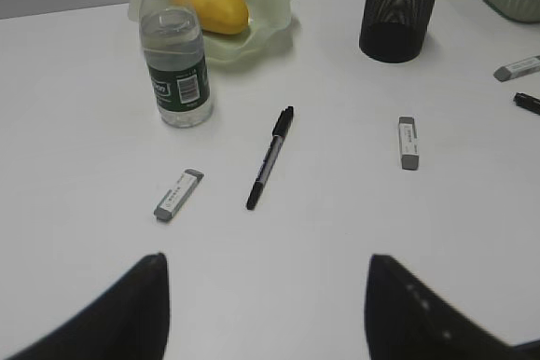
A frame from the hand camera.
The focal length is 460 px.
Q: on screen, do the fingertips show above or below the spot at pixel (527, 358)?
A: above
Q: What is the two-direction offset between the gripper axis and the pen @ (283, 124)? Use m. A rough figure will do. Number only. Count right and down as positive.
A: (0.02, 0.06)
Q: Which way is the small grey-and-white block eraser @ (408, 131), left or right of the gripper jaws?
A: right
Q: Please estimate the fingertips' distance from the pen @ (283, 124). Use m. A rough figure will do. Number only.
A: 0.37
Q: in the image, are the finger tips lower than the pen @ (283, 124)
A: yes
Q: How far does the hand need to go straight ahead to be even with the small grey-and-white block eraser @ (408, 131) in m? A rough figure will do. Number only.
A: 0.35
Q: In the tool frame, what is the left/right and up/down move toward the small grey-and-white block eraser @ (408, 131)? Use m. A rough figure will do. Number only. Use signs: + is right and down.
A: (0.15, 0.07)
